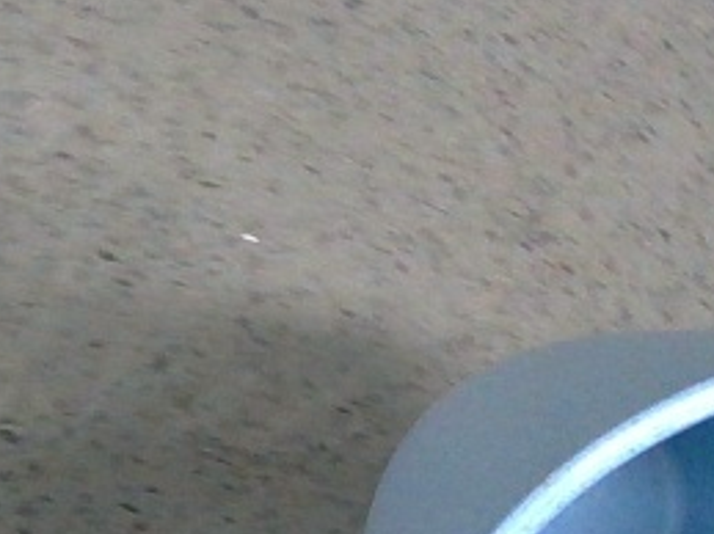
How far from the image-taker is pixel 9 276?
0.734ft

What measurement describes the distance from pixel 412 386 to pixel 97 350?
0.070 metres

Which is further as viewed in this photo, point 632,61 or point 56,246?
point 632,61

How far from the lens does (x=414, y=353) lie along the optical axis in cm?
25.1

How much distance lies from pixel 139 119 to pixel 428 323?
0.259 feet

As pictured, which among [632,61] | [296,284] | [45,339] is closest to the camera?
[45,339]

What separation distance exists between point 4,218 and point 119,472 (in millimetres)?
58

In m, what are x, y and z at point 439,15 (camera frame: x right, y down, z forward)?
(0.020, -0.061, 0.286)

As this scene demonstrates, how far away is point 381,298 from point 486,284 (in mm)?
27

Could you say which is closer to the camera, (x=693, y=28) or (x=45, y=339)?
(x=45, y=339)

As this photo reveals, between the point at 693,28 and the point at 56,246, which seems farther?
the point at 693,28

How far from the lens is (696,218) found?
0.292m

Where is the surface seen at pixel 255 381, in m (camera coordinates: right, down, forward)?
(-0.022, 0.025, 0.235)

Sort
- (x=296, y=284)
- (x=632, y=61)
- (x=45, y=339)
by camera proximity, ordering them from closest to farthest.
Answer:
(x=45, y=339), (x=296, y=284), (x=632, y=61)

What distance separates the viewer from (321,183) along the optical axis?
0.845 feet

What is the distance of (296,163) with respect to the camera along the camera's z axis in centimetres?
25.7

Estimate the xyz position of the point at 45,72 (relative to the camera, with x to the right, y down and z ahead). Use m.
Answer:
(-0.068, -0.042, 0.243)

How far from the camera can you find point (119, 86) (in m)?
0.248

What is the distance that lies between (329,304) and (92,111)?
6.7cm

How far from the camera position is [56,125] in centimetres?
23.9

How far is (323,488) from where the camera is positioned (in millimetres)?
232

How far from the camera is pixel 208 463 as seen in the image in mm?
224

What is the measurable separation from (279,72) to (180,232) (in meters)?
0.048
